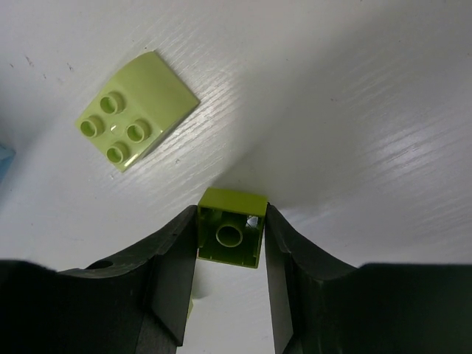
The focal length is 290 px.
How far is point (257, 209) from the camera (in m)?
0.137
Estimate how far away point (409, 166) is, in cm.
13.4
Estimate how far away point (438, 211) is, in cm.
14.0
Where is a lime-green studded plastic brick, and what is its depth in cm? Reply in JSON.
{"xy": [144, 99], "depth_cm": 12.4}
